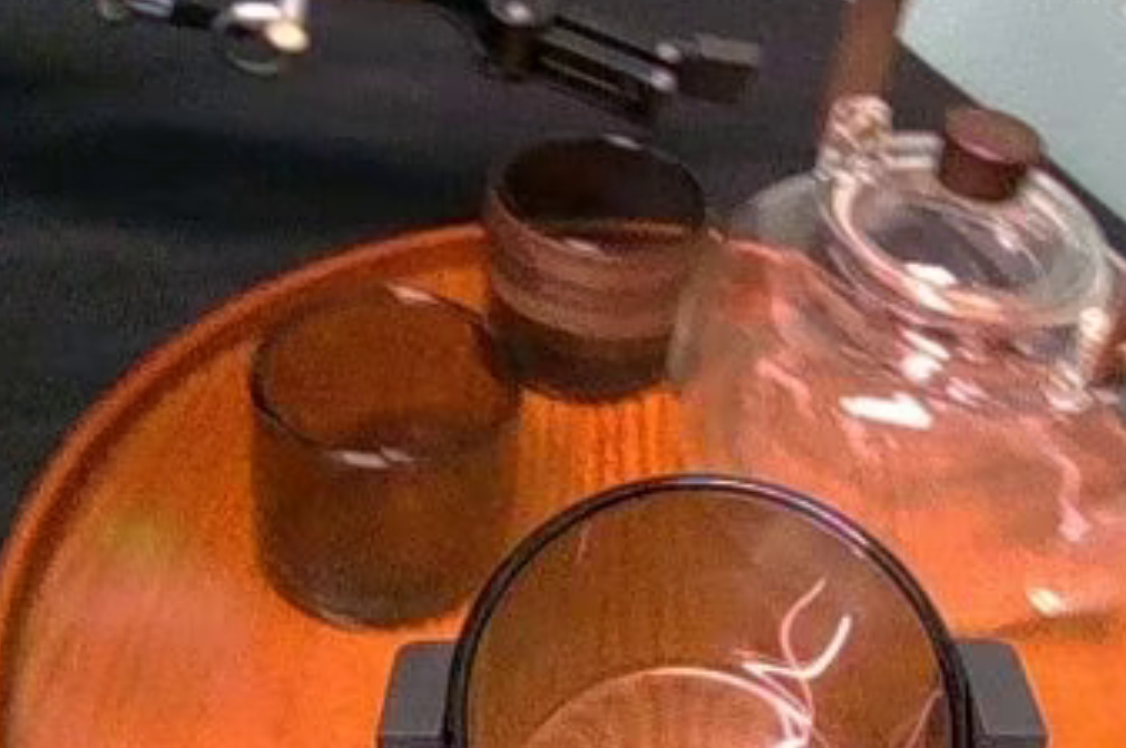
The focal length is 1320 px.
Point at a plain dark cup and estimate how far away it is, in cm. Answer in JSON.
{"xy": [559, 285], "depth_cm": 38.4}
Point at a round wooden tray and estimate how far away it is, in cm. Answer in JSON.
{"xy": [152, 679], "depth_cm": 30.6}
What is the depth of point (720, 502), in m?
0.192
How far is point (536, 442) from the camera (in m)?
0.395
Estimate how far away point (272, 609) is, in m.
0.328
